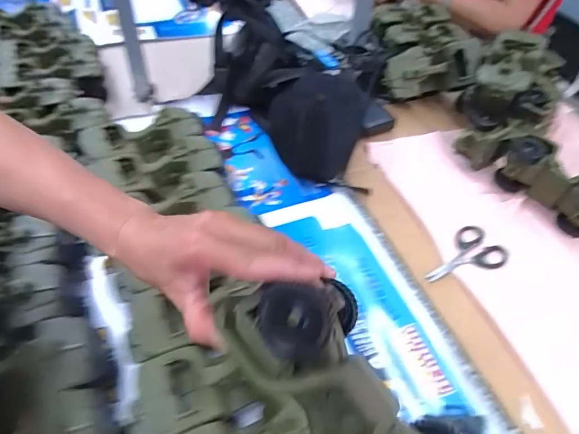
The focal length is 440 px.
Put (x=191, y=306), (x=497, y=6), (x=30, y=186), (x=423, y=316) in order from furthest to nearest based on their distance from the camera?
1. (x=497, y=6)
2. (x=423, y=316)
3. (x=30, y=186)
4. (x=191, y=306)

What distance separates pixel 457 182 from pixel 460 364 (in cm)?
31.0

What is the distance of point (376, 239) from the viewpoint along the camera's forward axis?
0.63 m

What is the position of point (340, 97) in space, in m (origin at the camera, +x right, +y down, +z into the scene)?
(0.073, -0.170, 0.621)

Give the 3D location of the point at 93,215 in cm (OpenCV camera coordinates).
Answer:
(-13.7, -0.1, 30.6)

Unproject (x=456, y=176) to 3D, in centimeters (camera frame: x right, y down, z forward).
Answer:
(27.5, -6.7, 71.9)

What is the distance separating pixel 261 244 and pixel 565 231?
0.57 metres

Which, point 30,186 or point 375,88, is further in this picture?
point 375,88

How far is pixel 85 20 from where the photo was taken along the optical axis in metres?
1.02

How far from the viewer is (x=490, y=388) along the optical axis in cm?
49.7

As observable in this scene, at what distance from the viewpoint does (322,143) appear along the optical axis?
66.4cm

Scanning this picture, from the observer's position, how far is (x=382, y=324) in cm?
53.8

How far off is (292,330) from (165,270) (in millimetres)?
94

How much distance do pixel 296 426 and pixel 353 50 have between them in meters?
0.72

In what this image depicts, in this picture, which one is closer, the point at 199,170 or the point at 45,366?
the point at 45,366

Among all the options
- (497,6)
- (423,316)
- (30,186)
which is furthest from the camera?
(497,6)

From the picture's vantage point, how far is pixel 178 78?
101.2 cm

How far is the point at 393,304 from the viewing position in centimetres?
56.2

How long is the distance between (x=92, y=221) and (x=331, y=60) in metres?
0.58

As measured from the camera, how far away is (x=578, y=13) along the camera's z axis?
1250 millimetres

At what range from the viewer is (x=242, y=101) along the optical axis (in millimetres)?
802

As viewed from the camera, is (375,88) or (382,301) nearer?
(382,301)

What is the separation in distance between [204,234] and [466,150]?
0.56 metres
